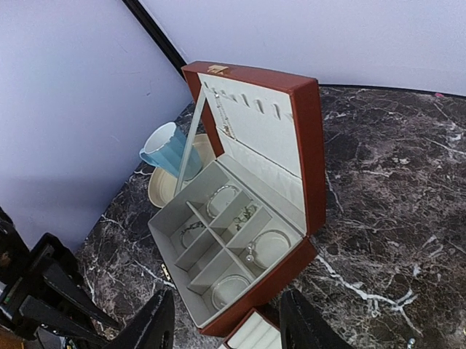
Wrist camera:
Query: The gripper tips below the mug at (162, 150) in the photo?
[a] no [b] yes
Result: b
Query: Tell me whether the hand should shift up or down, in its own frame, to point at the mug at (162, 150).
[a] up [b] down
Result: b
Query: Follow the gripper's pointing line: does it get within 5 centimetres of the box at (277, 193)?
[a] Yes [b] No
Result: b
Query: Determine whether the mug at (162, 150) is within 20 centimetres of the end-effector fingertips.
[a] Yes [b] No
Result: b
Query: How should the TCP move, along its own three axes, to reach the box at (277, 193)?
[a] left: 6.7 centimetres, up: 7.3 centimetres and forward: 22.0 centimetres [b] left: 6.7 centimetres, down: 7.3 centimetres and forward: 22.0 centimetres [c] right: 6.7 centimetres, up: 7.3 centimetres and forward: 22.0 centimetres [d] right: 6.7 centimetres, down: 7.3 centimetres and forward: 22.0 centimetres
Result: d
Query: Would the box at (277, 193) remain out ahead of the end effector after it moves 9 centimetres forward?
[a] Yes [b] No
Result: a
